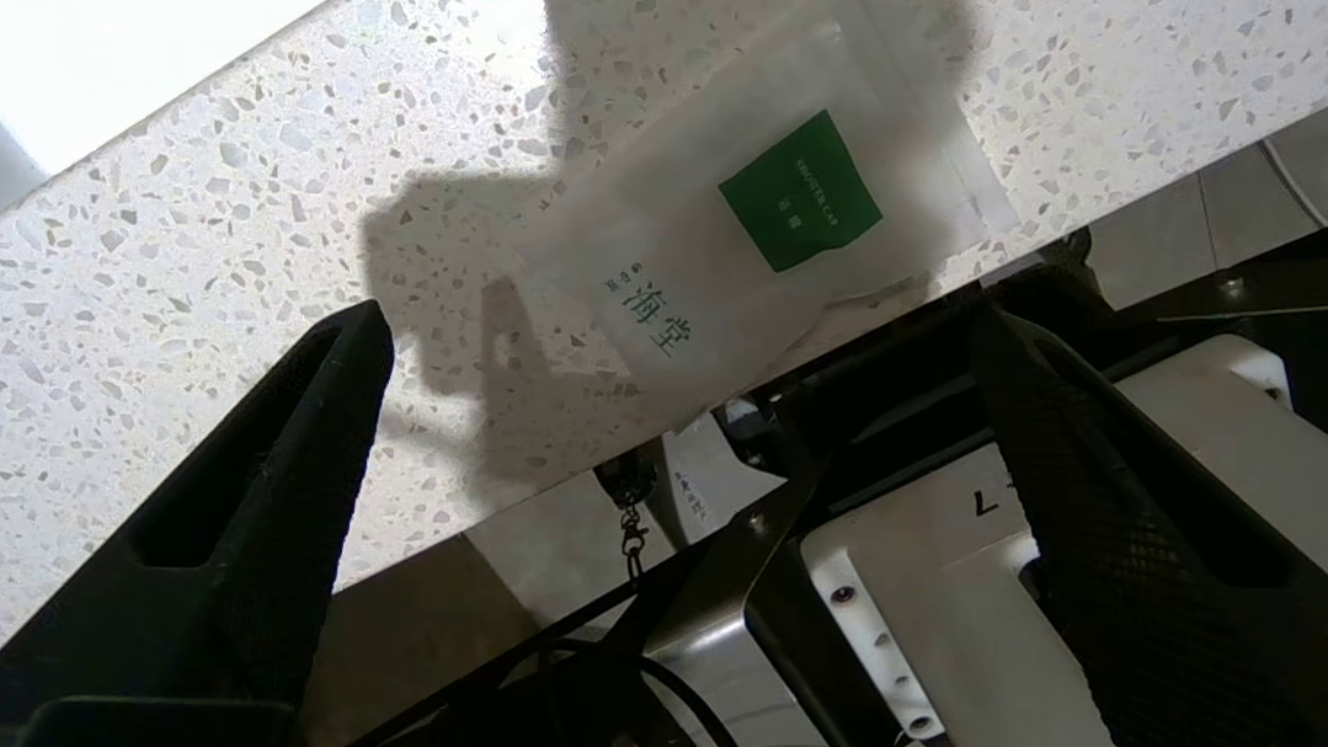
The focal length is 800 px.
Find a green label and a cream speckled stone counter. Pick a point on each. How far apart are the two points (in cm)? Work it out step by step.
Green label: pixel (764, 246), depth ≈ 19.4 cm
Cream speckled stone counter: pixel (137, 289), depth ≈ 19.9 cm
Difference in the image plane ≈ 15.7 cm
Depth difference = 19.9 - 19.4 = 0.5 cm
Total distance = sqrt(difference in the image plane^2 + depth difference^2) = sqrt(15.7^2 + 0.5^2) = 15.7 cm
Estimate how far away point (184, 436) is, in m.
0.219
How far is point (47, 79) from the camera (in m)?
0.242
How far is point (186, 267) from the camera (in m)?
0.198
